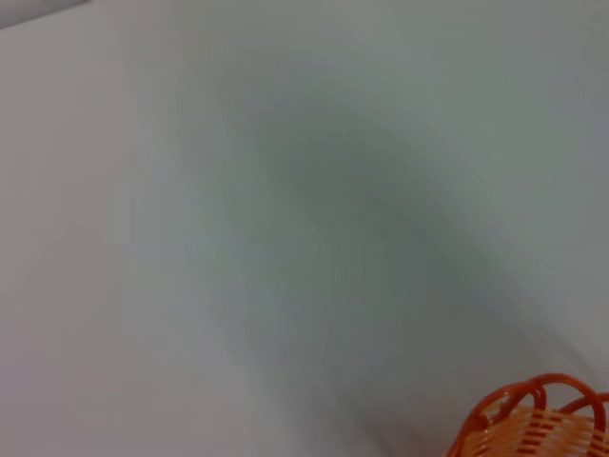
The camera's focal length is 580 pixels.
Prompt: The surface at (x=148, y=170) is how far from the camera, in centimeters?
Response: It's roughly 27.9 centimeters from the lens.

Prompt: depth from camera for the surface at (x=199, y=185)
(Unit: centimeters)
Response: Depth: 28.1 centimeters.

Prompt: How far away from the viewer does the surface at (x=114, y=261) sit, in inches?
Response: The surface at (x=114, y=261) sits about 10.1 inches away.

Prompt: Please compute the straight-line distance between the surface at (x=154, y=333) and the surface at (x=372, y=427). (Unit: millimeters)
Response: Around 98 millimeters, point to point.

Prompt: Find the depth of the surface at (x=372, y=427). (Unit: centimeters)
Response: 24.0 centimeters, roughly.

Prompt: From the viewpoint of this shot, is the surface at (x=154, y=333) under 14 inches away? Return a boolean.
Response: true

